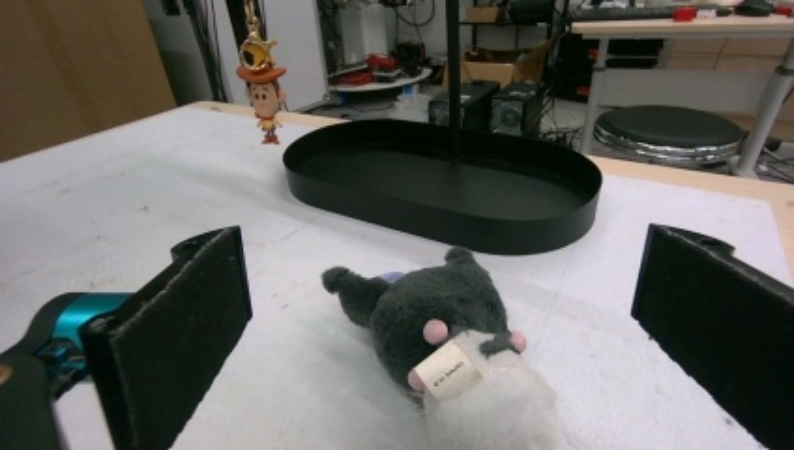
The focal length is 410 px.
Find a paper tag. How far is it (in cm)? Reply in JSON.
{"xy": [448, 372], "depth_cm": 13.9}
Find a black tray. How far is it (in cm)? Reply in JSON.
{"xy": [497, 197], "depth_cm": 35.8}
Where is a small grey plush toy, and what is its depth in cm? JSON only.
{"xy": [392, 302], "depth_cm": 18.6}
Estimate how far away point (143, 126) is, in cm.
63.5
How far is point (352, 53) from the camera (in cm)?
294.6
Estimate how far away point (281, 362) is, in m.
0.22
